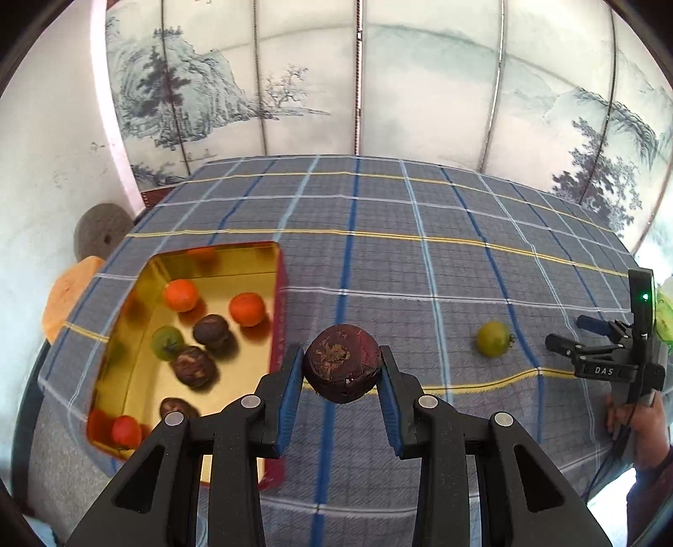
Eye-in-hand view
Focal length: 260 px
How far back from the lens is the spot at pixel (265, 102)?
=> I'd say 90.4 cm.
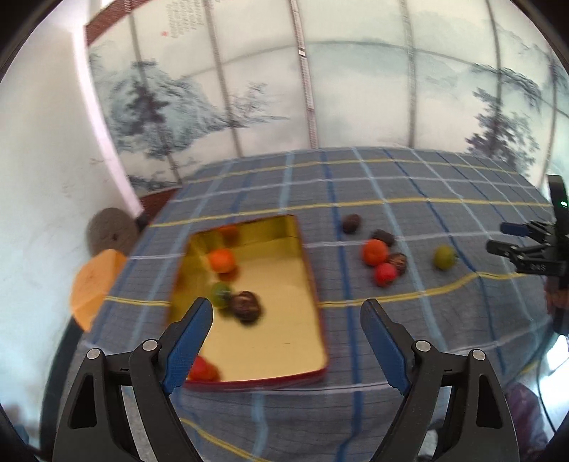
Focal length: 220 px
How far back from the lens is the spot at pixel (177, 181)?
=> I'd say 138.4 cm.
